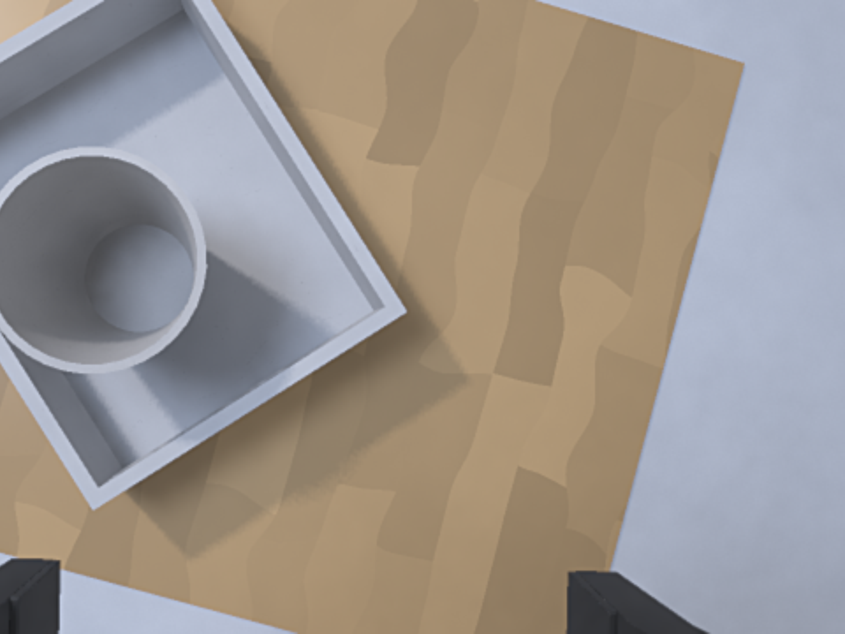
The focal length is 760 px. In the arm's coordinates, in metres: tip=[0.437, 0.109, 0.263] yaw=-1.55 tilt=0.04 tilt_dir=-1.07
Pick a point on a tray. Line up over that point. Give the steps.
Tray: pixel (224, 168)
Spot straight below the gripper: (299, 448)
Error right in the picture: about -0.035 m
Error up in the picture: about 0.123 m
Picture right, in the arm's axes = (cos(yaw), sin(yaw)) = (cos(-1.55), sin(-1.55)) = (0.021, -1.000)
Picture up, in the arm's axes = (-sin(yaw), cos(yaw)) = (1.000, 0.021)
Move = error right * picture right + error up * picture up = -0.035 * (0.021, -1.000) + 0.123 * (1.000, 0.021) = (0.122, 0.038) m
New position = tip + move = (0.437, 0.109) + (0.122, 0.038) = (0.559, 0.147) m
Length of the move = sqrt(0.122^2 + 0.038^2) = 0.128 m
Lined up before moving (within 0.02 m)? 0.128 >= 0.02, so no
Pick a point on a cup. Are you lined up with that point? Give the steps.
Cup: pixel (90, 259)
Spot straight below the gripper: (299, 448)
Error right in the picture: about -0.092 m
Error up in the picture: about 0.081 m
Picture right, in the arm's axes = (cos(yaw), sin(yaw)) = (cos(-1.55), sin(-1.55)) = (0.021, -1.000)
Picture up, in the arm's axes = (-sin(yaw), cos(yaw)) = (1.000, 0.021)
Move = error right * picture right + error up * picture up = -0.092 * (0.021, -1.000) + 0.081 * (1.000, 0.021) = (0.079, 0.094) m
New position = tip + move = (0.437, 0.109) + (0.079, 0.094) = (0.516, 0.203) m
Length of the move = sqrt(0.079^2 + 0.094^2) = 0.123 m
Lined up (within 0.02 m)? 0.123 >= 0.02, so no
